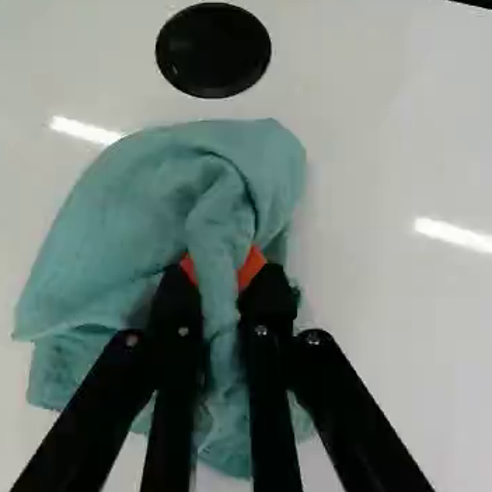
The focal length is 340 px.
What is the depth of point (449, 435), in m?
0.183
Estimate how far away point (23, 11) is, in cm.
27.1
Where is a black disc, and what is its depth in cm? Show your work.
Location: (215, 51)
Opposite edges: (154, 51), (271, 51)
Size in pixels = 271 - 154 = 117 px
True size ~ 9.0 cm
Depth = focal length * true size / size in pixels = 340 * 9.0 / 117 = 26.2 cm
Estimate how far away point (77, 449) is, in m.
0.090
